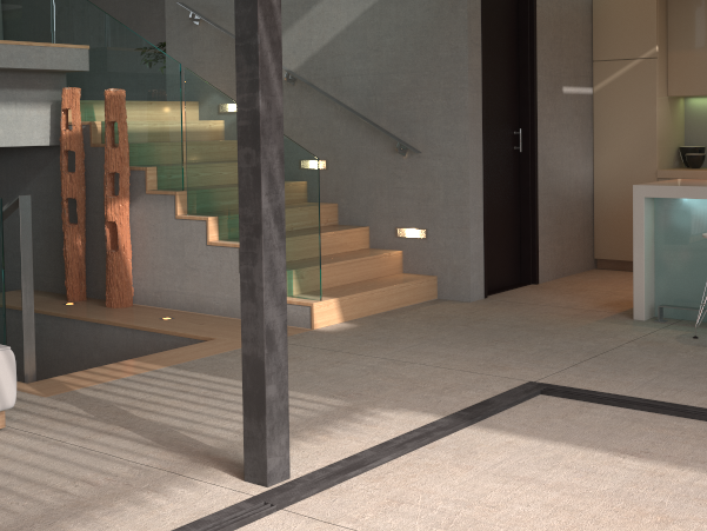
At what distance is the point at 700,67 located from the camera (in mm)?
8689

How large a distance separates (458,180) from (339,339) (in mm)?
1816

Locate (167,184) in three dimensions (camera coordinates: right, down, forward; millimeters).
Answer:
(-1375, -604, 7726)

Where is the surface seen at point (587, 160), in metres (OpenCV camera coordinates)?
(2.07, -0.92, 9.10)

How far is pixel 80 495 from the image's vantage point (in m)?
3.90

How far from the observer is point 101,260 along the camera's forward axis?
322 inches

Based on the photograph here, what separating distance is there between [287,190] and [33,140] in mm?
2334

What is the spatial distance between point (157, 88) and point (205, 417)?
3.55m

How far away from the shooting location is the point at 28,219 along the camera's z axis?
561 cm

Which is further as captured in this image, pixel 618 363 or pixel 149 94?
pixel 149 94

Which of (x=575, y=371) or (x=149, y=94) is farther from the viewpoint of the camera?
(x=149, y=94)

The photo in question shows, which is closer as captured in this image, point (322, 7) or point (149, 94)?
point (149, 94)

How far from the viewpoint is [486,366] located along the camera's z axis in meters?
5.71

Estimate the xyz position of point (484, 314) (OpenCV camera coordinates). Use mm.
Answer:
(905, 339, 7229)

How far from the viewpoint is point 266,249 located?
382 centimetres

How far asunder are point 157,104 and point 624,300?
12.3 ft

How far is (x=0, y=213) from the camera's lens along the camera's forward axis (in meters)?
5.36

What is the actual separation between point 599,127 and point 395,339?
3.66 metres

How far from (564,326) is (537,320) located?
26 centimetres

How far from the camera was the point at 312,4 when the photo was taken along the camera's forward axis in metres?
8.37

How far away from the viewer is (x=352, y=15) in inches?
320

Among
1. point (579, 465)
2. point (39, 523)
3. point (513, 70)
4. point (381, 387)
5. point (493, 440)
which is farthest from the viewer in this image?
point (513, 70)

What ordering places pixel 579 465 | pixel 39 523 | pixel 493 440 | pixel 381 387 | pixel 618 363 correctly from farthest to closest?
pixel 618 363, pixel 381 387, pixel 493 440, pixel 579 465, pixel 39 523
